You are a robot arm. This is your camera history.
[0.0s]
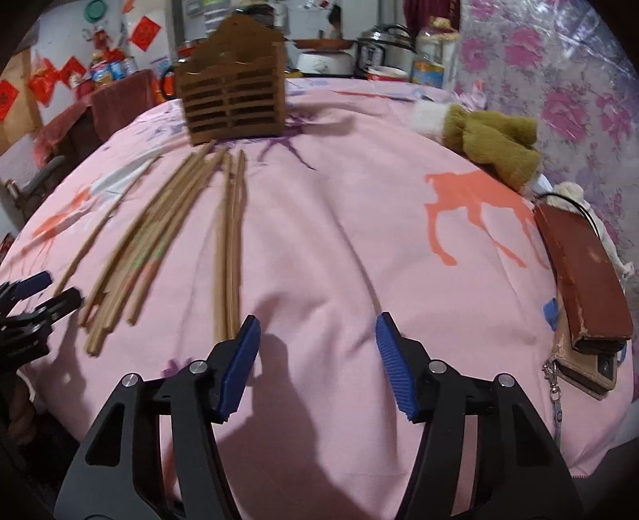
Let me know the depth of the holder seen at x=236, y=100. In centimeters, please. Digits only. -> 26.2
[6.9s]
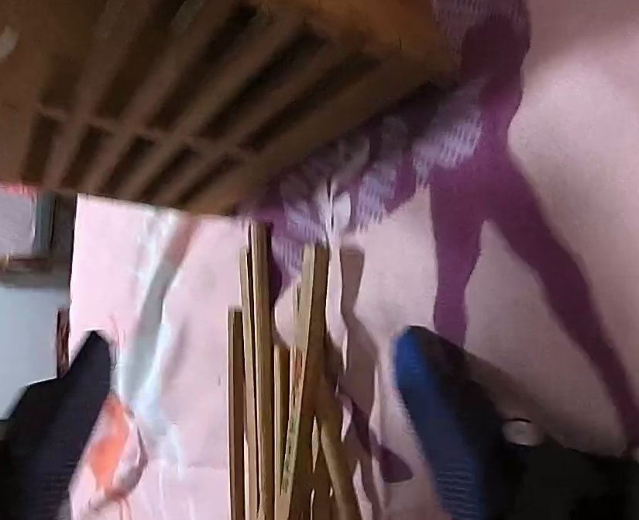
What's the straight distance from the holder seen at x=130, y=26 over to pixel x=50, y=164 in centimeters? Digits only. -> 7.7
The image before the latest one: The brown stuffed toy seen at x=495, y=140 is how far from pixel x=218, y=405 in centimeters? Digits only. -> 32.8
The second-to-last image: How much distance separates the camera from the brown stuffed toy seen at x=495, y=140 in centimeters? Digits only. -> 20.6
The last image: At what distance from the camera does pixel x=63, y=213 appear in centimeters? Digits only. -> 183.4
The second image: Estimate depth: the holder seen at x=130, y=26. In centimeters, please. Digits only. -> 8.3
